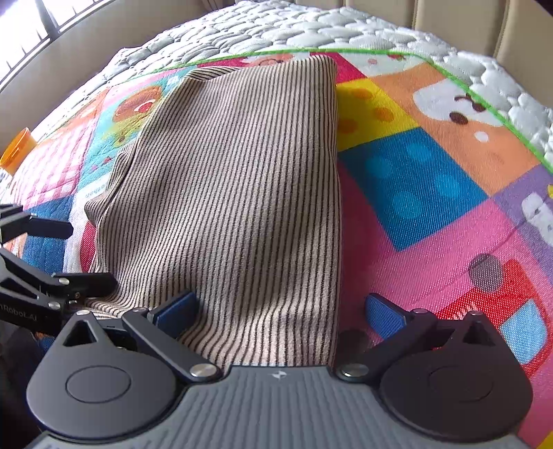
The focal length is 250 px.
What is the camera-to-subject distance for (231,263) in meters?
0.15

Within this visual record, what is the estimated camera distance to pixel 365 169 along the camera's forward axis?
19.7 centimetres

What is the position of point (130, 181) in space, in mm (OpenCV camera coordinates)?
(-122, -42, 184)

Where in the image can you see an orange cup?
(17, 152)

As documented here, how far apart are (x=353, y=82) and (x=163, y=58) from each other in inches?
17.17

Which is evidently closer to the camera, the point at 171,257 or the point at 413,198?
the point at 171,257

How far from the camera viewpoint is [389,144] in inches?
8.10

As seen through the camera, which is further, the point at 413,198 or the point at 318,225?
the point at 413,198

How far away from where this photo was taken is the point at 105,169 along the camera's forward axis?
25.7 cm

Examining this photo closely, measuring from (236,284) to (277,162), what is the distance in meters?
0.08

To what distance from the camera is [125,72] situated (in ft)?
1.50

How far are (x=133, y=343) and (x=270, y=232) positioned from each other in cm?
9.7

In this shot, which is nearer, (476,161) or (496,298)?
(496,298)

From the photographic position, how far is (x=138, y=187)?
0.592ft

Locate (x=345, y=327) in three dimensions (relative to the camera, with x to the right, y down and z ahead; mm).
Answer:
(39, 56, 142)

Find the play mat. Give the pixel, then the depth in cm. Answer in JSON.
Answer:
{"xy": [431, 180], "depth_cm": 17.9}

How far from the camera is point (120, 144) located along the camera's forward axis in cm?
27.6

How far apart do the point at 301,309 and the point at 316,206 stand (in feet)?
0.21

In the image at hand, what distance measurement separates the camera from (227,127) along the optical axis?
195 mm
